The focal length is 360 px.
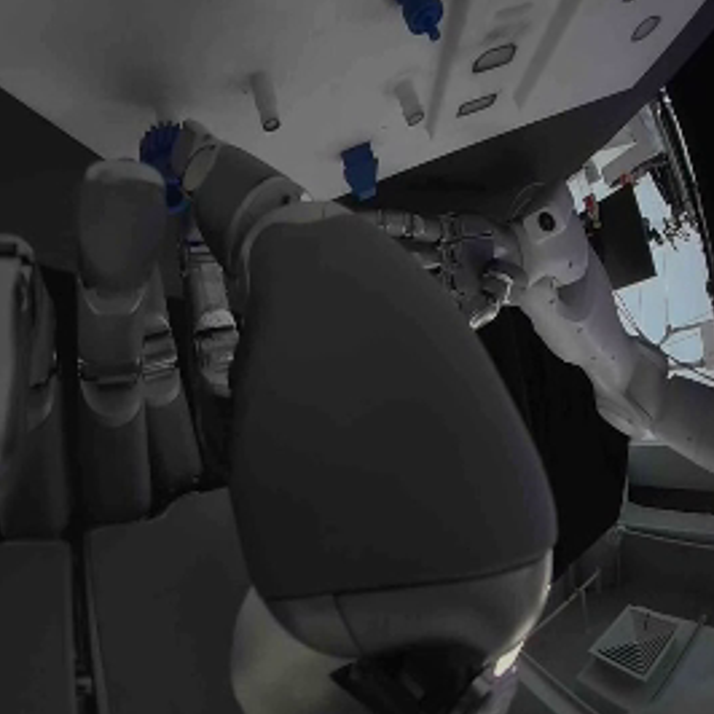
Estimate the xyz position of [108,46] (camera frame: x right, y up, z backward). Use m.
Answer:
(-0.073, 0.074, -0.073)

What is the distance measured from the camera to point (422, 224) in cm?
32.6

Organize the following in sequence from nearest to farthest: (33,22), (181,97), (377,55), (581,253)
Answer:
(33,22) → (181,97) → (377,55) → (581,253)

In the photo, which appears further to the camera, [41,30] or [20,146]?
[20,146]

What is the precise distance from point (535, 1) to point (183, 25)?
0.477ft

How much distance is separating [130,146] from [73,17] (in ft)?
0.209

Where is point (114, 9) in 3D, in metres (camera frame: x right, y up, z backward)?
(-0.064, 0.077, -0.063)

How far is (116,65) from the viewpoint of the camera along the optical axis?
0.264 feet

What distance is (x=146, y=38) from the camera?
0.255ft

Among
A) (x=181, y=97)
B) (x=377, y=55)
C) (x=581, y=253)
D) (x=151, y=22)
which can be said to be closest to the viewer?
(x=151, y=22)

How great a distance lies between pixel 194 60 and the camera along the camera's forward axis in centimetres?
9.5

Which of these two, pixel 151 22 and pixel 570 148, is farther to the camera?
pixel 570 148

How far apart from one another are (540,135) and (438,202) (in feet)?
0.408

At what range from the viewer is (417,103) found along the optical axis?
158 mm

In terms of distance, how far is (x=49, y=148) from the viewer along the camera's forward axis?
0.316 feet

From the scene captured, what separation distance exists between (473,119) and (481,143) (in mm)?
70

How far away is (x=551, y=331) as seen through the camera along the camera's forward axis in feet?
1.329

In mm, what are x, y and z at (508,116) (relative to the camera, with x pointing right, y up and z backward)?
(116, 130, -227)

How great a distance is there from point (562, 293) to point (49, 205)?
1.491 ft

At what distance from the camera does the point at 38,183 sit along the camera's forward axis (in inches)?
4.34

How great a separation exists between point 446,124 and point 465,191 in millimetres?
200

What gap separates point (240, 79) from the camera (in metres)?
0.114

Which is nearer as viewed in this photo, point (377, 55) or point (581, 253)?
point (377, 55)
